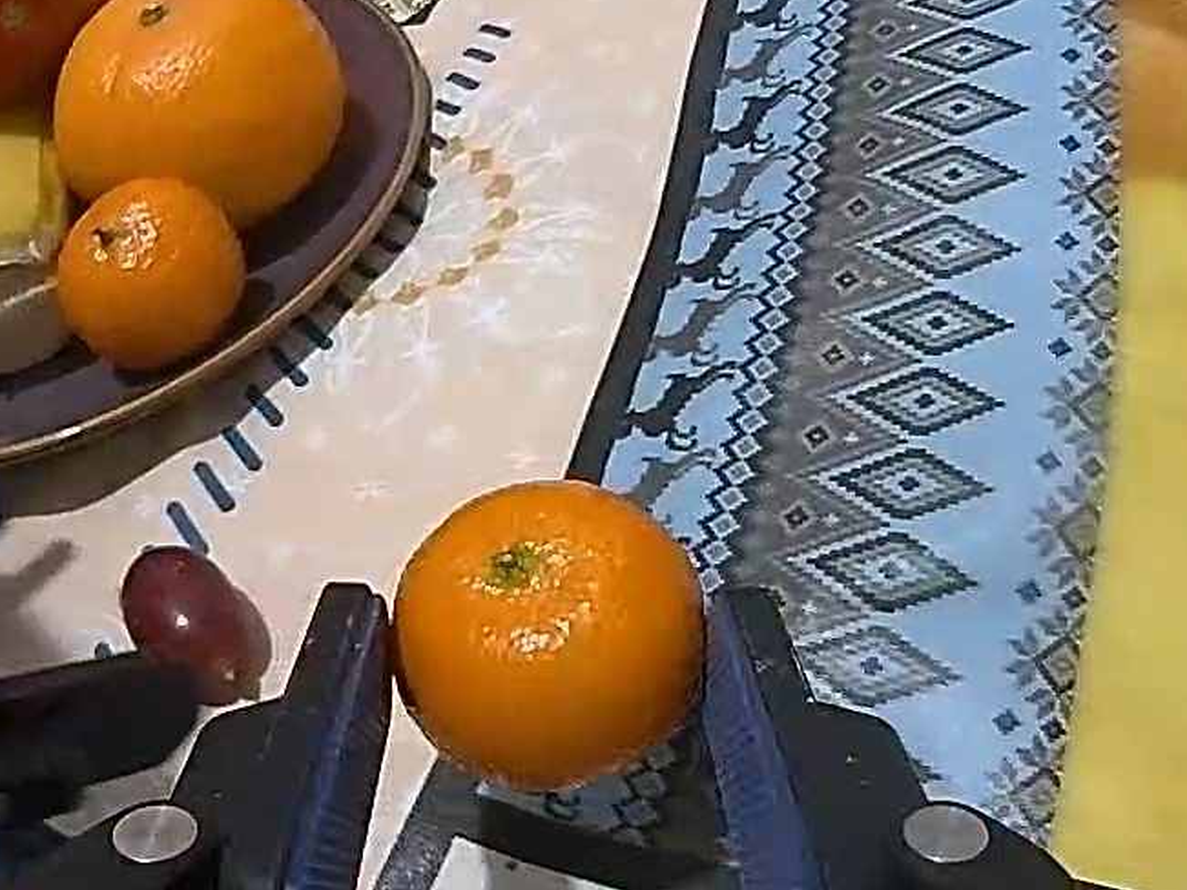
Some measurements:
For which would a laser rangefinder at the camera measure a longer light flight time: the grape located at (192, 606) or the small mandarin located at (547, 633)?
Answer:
the grape
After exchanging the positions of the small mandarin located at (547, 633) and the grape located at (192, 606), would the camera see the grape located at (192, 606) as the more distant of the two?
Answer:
no
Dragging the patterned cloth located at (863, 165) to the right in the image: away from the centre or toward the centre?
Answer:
away from the centre
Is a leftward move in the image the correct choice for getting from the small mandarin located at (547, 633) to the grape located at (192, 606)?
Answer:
yes
